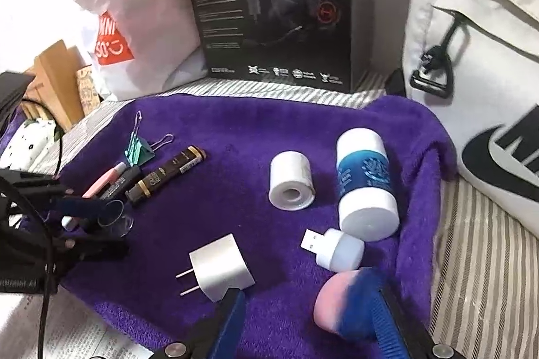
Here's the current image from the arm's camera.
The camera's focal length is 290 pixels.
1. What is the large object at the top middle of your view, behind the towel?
A black box
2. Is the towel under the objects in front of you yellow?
No, the towel is purple.
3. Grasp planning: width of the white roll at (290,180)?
Approx. 2.8 cm
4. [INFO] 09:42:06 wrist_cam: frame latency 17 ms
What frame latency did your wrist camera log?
17 ms
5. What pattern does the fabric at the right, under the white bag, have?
Stripes
